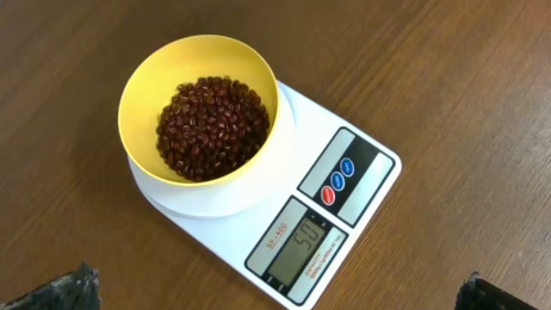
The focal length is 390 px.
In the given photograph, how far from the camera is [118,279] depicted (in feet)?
1.087

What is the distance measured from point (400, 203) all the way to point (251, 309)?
151mm

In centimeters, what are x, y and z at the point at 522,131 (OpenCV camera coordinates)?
(21.7, -2.0, 33.3)

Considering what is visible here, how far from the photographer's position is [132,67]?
40.3cm

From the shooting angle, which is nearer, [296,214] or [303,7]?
[296,214]

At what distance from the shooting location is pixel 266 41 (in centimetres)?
39.4

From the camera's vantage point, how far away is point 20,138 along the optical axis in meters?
0.390

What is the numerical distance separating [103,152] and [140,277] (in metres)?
0.126

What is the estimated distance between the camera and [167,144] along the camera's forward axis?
313 millimetres

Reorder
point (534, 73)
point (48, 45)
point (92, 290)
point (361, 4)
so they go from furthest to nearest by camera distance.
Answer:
point (48, 45) → point (361, 4) → point (534, 73) → point (92, 290)

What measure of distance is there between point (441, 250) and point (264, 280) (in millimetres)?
145

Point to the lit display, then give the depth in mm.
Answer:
(304,241), 307 mm

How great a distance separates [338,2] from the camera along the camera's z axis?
0.399 meters

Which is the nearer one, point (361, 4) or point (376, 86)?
point (376, 86)

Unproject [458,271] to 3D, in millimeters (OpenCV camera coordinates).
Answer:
(146, 92, 302)

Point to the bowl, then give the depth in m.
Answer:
(144,73), 0.301 m

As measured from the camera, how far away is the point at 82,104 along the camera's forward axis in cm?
39.5

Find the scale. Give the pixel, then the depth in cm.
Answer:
(371, 149), 32.5 cm

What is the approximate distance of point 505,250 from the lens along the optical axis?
30.3 cm

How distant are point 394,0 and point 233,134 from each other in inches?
8.88
